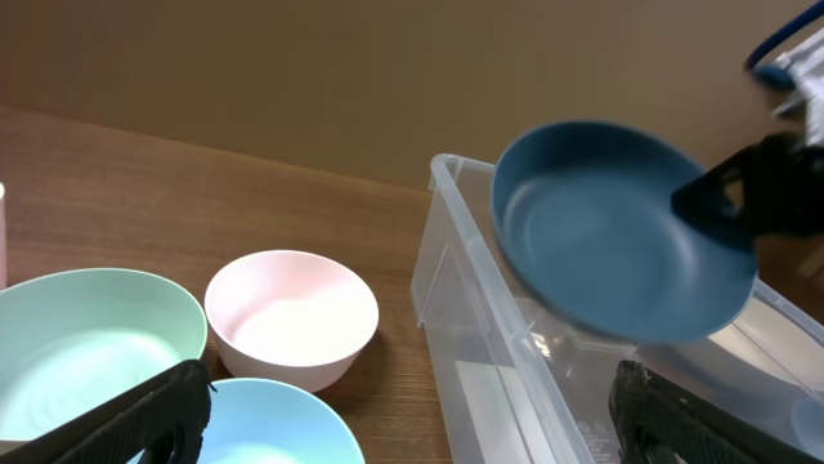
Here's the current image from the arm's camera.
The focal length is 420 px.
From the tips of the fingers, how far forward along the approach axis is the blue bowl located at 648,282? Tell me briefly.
Around 18 centimeters to go.
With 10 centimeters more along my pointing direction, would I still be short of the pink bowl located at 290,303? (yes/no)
Yes
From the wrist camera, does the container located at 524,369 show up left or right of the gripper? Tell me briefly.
right
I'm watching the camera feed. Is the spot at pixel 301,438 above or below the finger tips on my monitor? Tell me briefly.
In the image, the spot at pixel 301,438 is below the finger tips.
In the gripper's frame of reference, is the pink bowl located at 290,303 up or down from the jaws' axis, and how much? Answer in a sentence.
Move the gripper 13 centimeters down.
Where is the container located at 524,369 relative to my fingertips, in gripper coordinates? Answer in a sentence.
Shift 5 centimeters right, 7 centimeters down and 7 centimeters forward.
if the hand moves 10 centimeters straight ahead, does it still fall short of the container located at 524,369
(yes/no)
No
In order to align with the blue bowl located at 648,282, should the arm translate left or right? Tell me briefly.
My answer: right.
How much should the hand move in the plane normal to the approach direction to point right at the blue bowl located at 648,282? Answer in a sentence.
To line the gripper up with the blue bowl located at 648,282 in its own frame, it should move 17 centimeters right and 9 centimeters down.
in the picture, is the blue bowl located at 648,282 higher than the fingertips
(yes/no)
Yes.
